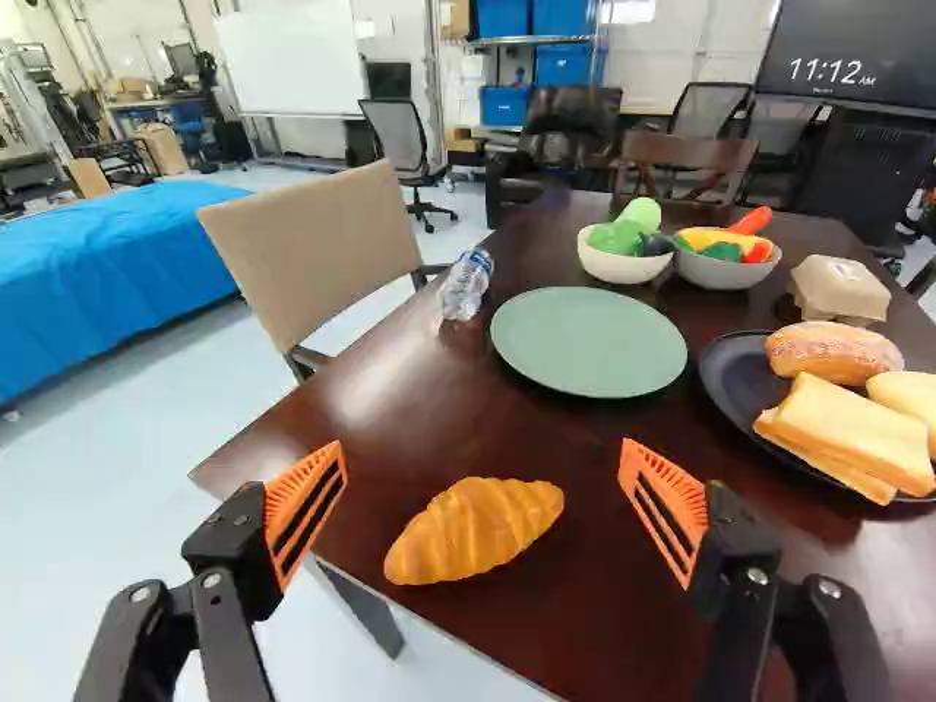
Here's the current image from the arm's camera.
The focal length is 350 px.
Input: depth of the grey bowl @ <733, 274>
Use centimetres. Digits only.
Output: 55.2
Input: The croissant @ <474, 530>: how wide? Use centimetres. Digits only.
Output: 6.4
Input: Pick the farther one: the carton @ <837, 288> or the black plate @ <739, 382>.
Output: carton
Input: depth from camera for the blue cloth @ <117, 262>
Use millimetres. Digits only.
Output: 1314
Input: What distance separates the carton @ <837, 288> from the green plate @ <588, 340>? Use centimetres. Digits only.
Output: 35.7
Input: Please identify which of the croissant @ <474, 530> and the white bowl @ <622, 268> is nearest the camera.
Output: croissant
